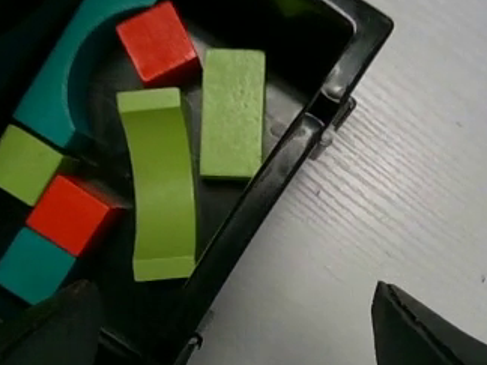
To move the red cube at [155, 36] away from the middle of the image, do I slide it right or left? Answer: left
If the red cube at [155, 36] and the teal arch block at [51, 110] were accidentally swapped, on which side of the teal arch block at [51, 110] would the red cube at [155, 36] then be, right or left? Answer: left
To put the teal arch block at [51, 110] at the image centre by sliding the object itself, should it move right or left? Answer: right
